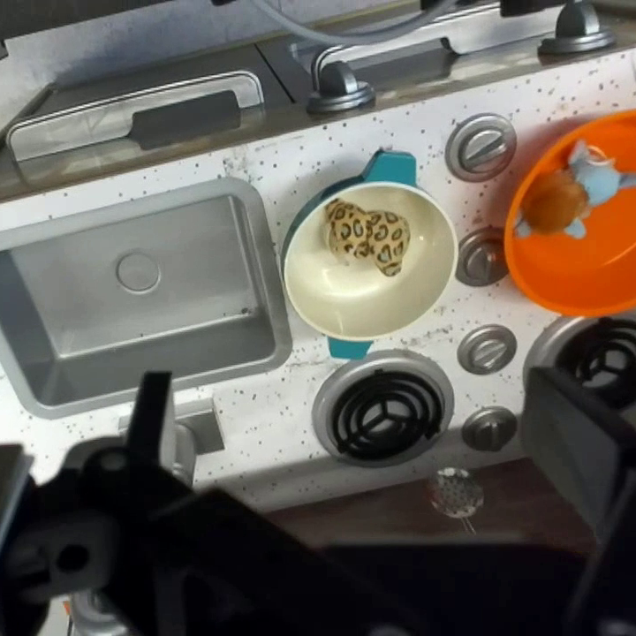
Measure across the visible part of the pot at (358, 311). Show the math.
Actual size ≈ 12.1 cm
Opposite edges: (289, 300), (446, 214)
Size in pixels = √((446 - 289)² + (300 - 214)²) = 179 px
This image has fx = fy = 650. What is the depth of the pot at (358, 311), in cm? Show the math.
Depth = focal length × actual size / size in pixels = 650 × 12.1 / 179 = 43.9 cm
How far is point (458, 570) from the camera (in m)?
0.086
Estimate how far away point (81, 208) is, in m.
0.505
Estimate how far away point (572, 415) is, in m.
0.128
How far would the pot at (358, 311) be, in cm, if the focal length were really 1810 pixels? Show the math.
Depth = focal length × actual size / size in pixels = 1810 × 12.1 / 179 = 122.4 cm
